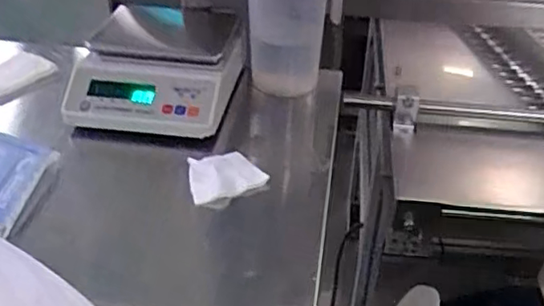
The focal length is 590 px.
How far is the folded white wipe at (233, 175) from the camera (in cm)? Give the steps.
Endpoints: (189, 187), (269, 176)
Physical size ≈ 9.1 cm
Apparent size = √((269 − 189)² + (187 − 176)²) = 81 px
Distance from the camera = focal length × physical size / apparent size = 590 × 9.1 / 81 = 66.3 cm
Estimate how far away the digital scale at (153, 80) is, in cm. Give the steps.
Endpoints: (71, 69), (243, 69)
Physical size ≈ 22.2 cm
Apparent size = 243 − 71 = 172 px
Distance from the camera = focal length × physical size / apparent size = 590 × 22.2 / 172 = 76.2 cm
